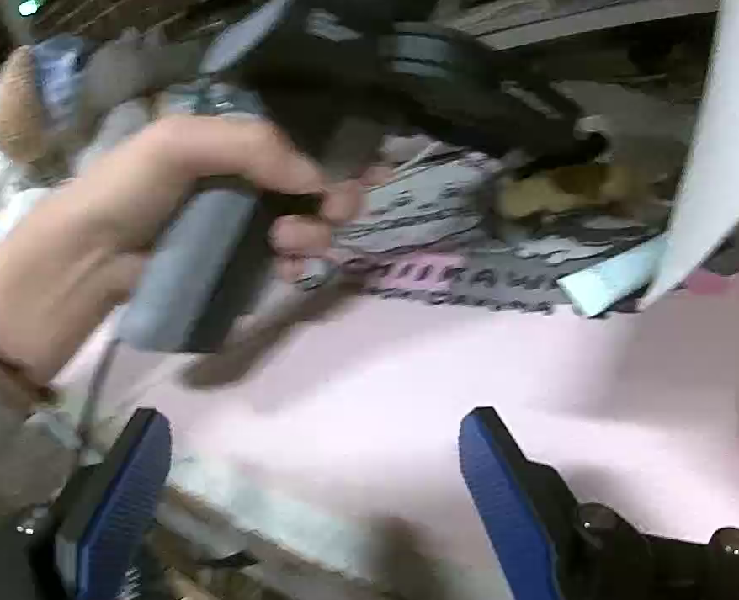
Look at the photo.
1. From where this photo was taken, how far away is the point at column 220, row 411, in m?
about 0.209m
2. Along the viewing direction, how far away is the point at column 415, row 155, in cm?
about 34.6cm
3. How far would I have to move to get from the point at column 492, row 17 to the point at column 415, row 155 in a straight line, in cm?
about 11.4cm
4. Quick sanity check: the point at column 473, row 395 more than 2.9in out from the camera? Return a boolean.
true
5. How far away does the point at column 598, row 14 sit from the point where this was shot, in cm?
about 26.5cm
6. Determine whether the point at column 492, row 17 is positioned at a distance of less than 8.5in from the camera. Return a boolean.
false
